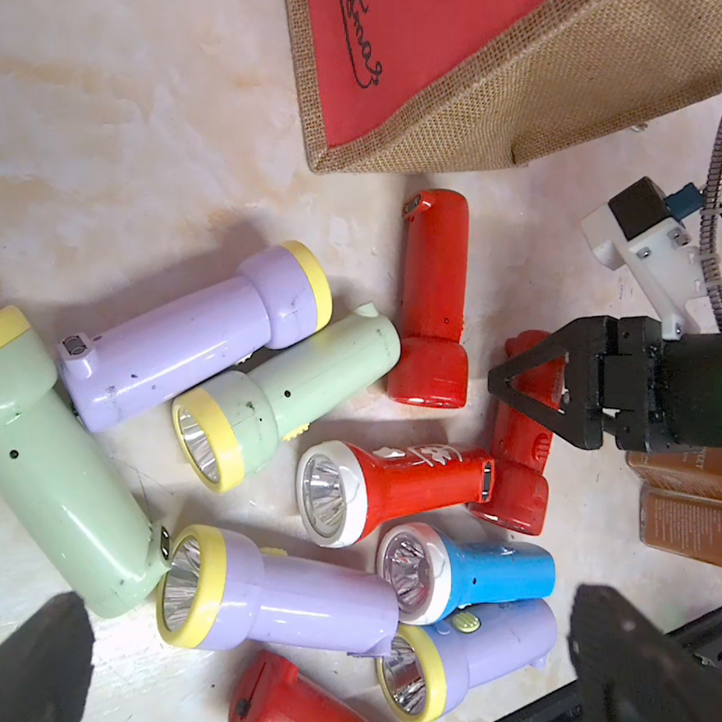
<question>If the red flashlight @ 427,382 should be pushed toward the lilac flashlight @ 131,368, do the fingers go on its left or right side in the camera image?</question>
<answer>right</answer>
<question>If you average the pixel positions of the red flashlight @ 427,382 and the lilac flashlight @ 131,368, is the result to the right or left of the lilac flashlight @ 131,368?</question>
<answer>right</answer>
